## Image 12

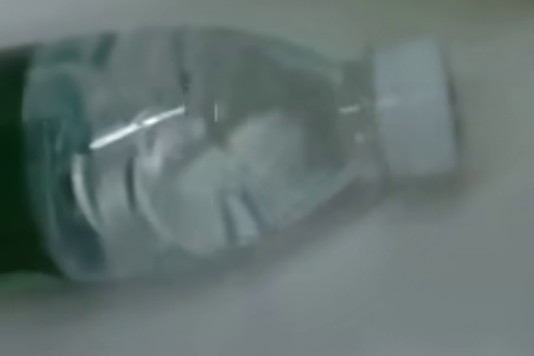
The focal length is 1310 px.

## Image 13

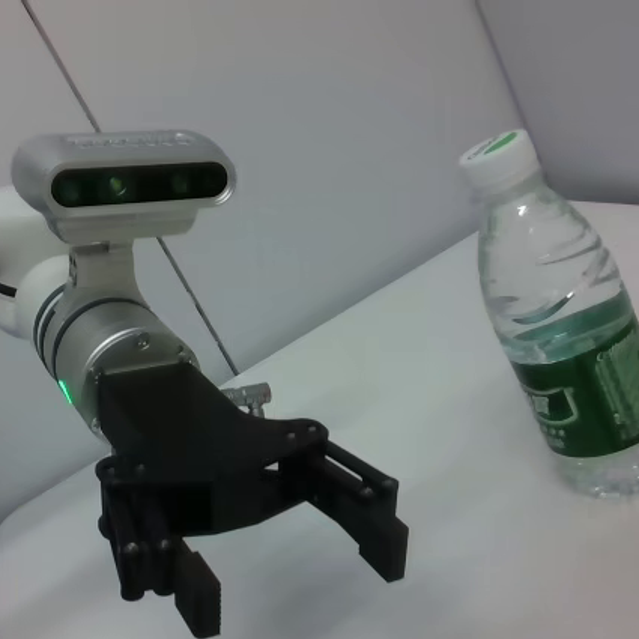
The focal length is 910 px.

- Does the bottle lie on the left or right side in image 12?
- Left.
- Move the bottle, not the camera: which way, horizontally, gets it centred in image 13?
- Left.
